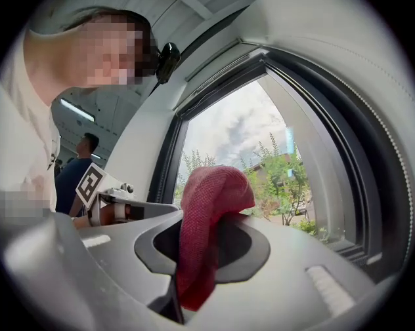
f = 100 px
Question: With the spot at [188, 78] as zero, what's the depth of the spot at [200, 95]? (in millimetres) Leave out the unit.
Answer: -363

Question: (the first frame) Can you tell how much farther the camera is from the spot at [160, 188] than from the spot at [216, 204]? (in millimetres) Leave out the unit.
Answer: 409

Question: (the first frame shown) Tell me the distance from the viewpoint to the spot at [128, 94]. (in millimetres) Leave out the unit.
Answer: 1259

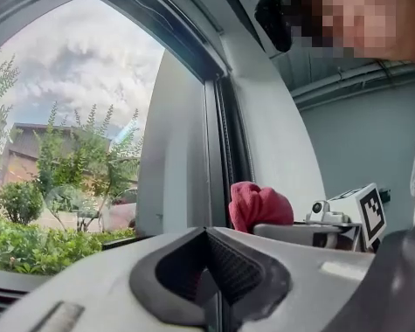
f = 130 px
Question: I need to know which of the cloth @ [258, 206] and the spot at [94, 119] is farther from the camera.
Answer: spot at [94, 119]

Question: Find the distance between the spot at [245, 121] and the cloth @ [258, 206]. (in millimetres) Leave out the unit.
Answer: 470

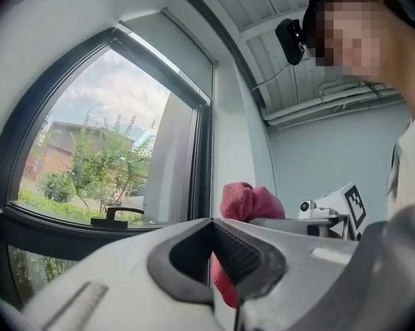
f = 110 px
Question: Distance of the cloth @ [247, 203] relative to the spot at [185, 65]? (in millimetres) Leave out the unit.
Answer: 847

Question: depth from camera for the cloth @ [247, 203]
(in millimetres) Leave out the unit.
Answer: 121

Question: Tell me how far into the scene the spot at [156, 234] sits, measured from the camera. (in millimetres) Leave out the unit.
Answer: 77

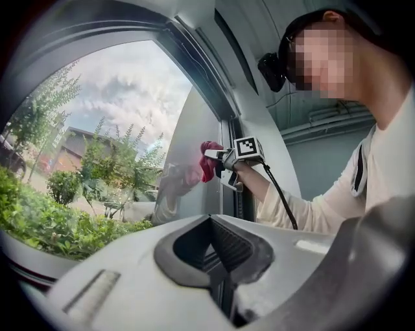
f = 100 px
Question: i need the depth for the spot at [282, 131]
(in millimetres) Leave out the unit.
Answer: 1529

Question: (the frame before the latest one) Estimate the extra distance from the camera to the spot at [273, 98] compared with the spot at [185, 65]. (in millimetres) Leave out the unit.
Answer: 1033

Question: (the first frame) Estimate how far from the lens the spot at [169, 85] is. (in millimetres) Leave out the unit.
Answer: 740

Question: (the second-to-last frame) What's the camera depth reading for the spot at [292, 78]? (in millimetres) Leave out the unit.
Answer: 1216

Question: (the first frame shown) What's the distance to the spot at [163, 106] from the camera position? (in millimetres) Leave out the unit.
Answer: 658

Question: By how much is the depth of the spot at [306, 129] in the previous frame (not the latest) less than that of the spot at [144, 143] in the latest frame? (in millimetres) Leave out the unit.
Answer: 551

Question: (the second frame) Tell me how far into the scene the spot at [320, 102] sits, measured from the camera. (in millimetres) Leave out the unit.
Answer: 1475

